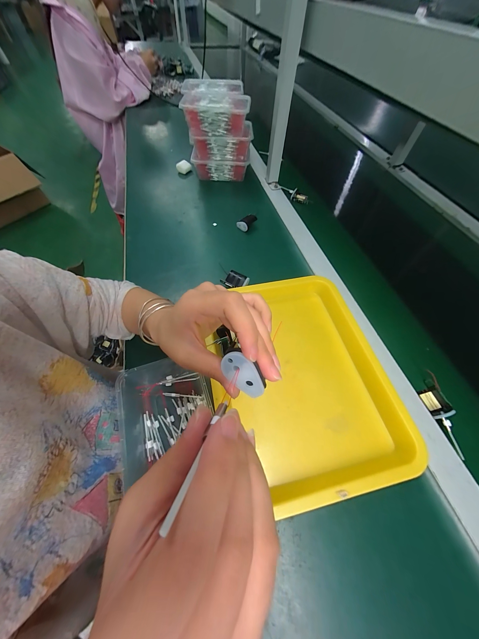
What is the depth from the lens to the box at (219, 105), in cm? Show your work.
Edges: (178, 106), (250, 106)
Physical span across the view ≈ 18.9 cm
Span in pixels = 250 − 178 = 72 px
Focal length ≈ 210 px
Depth = focal length × physical span ÷ span in pixels = 210 × 18.9 ÷ 72 = 55.1 cm
